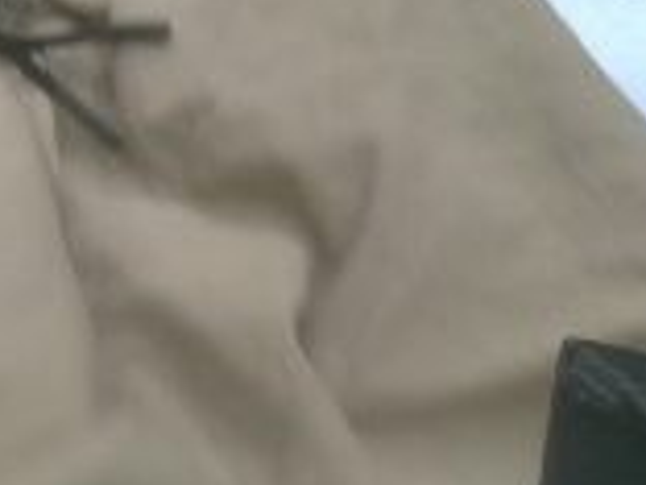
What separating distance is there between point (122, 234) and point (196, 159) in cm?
3.6

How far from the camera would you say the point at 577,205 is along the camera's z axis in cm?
27.8

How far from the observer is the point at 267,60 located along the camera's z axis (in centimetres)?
30.6

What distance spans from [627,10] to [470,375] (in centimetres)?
32.7

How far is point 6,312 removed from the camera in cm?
20.8

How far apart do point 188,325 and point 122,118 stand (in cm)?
9.7

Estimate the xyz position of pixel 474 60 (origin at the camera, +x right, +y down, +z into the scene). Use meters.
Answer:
(0.044, -0.055, 0.301)

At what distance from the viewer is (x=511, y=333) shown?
0.859 feet

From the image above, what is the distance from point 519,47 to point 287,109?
0.240 ft

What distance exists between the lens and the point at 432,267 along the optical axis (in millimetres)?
269

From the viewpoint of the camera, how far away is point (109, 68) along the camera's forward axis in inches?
12.63

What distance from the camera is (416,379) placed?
0.260 metres

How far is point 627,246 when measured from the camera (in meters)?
0.273

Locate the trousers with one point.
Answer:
(84, 259)

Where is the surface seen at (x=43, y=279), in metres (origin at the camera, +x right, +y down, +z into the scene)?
(-0.070, 0.009, 0.219)

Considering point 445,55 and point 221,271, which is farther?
point 445,55
